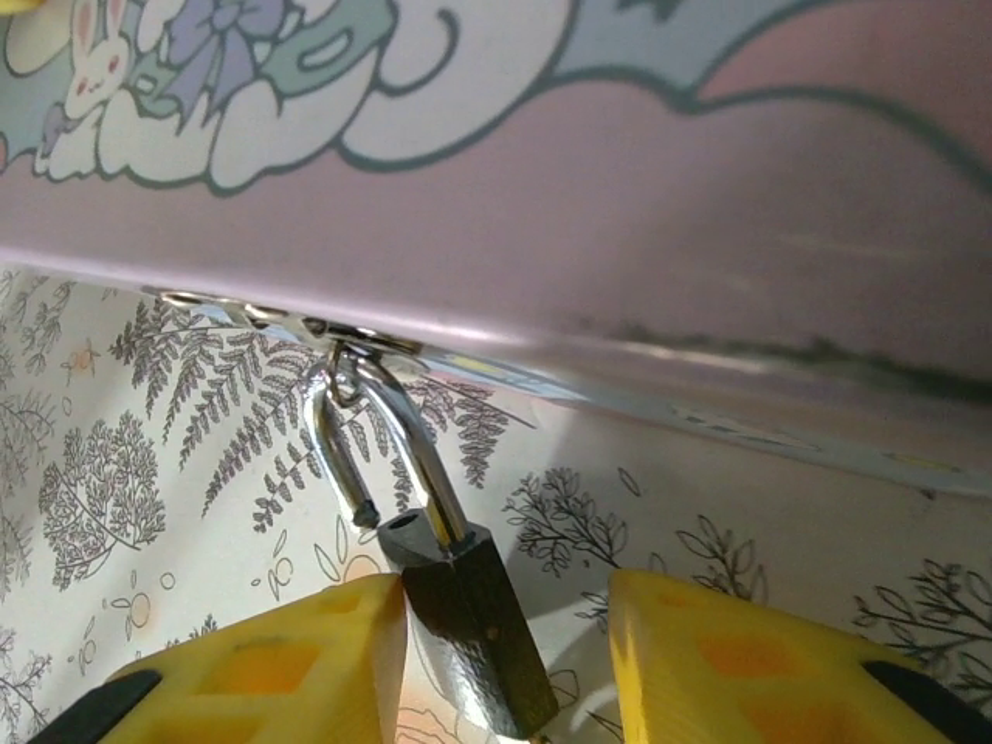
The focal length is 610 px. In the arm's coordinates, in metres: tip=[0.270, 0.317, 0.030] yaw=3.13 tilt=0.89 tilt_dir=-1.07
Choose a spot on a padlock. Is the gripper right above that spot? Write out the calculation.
Padlock: pixel (467, 616)
Going straight down, the gripper lands at: (508, 602)
Error right in the image ≈ 0.002 m
Error up in the image ≈ -0.001 m
Image right, in the arm's axes = (cos(yaw), sin(yaw)) = (cos(3.13), sin(3.13)) = (-1.000, 0.012)
Image up, in the arm's axes = (-sin(yaw), cos(yaw)) = (-0.012, -1.000)
Move = error right * image right + error up * image up = 0.002 * (-1.000, 0.012) + (-0.001) * (-0.012, -1.000) = (-0.002, 0.001) m
Goal = tip + move = (0.270, 0.317) + (-0.002, 0.001) = (0.268, 0.318) m
Distance to move = sqrt((-0.002)^2 + 0.001^2) = 0.002 m
Lined up (within 0.02 m)? 0.002 < 0.02, so yes
